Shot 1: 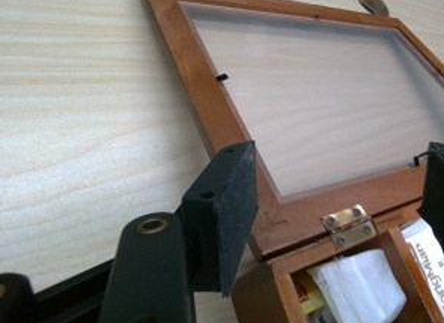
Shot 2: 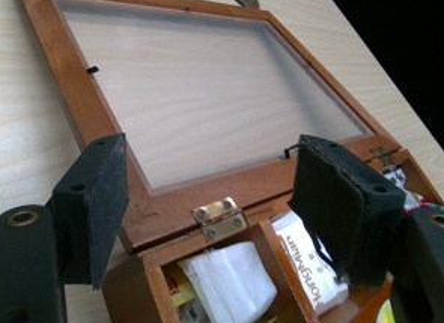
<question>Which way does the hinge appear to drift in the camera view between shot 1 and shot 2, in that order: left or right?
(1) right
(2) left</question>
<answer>2</answer>
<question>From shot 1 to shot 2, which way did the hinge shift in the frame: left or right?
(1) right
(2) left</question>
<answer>2</answer>
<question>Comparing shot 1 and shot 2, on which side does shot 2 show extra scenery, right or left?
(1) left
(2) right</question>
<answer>2</answer>
